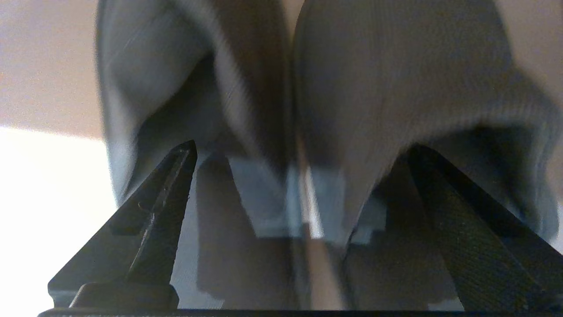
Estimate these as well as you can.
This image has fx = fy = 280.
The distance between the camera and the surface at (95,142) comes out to 157 mm.
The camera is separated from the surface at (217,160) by 116 mm.
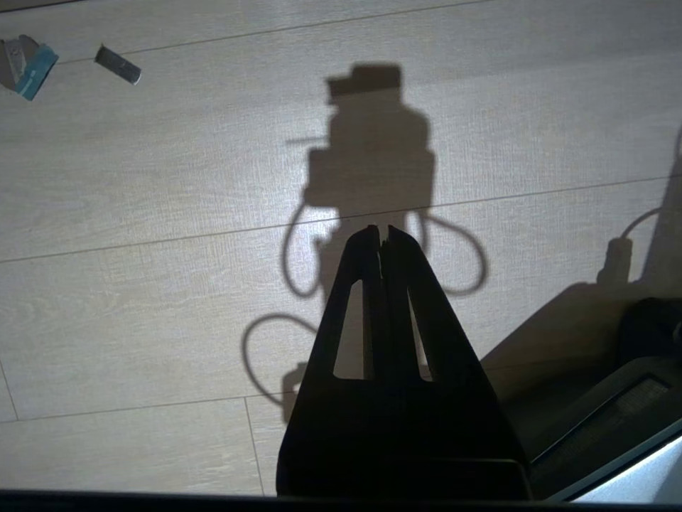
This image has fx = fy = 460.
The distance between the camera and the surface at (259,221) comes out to 520 mm.
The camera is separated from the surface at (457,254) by 524 mm.
